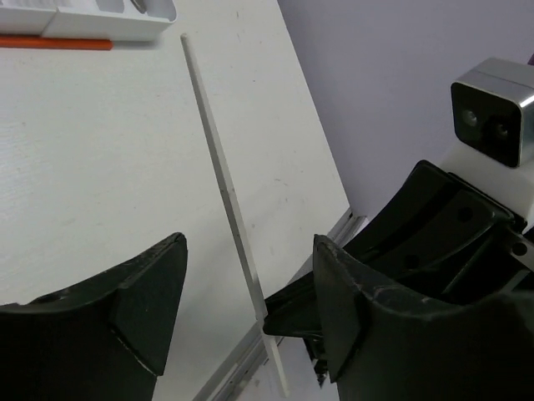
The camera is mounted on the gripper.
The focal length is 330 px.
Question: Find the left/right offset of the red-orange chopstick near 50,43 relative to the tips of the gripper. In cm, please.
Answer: left 17.5

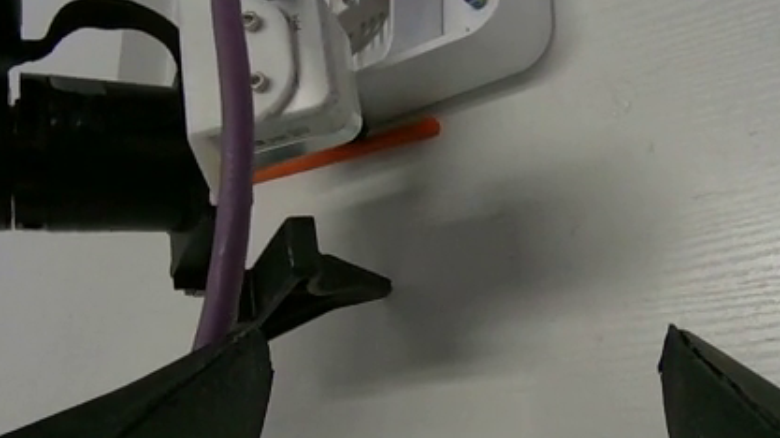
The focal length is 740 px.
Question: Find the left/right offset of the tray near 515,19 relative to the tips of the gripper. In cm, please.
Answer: right 1.3

